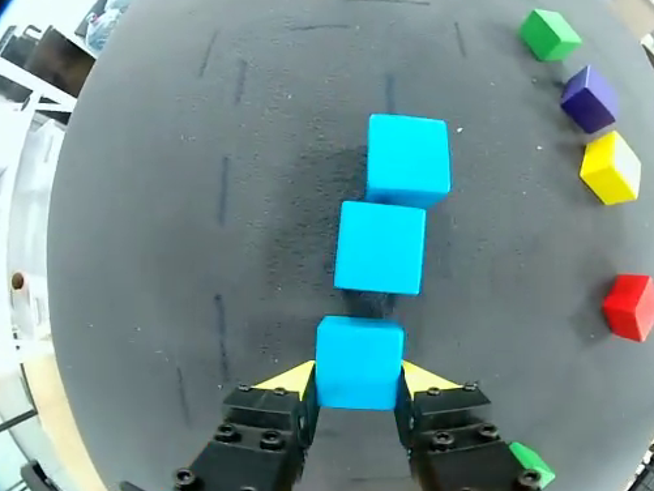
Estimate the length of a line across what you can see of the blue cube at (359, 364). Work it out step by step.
Actual size: about 3.1 cm
Edges: (314, 361), (402, 367)
Apparent size = sqrt((402 - 314)^2 + (367 - 361)^2) = 88 px
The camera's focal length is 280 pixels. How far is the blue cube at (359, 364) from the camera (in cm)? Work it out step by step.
Distance = focal length * actual size / apparent size = 280 * 3.1 / 88 = 9.9 cm
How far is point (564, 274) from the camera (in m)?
0.120
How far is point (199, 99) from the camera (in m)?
0.122
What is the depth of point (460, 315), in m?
0.121
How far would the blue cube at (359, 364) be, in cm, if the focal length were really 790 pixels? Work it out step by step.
Distance = focal length * actual size / apparent size = 790 * 3.1 / 88 = 27.8 cm
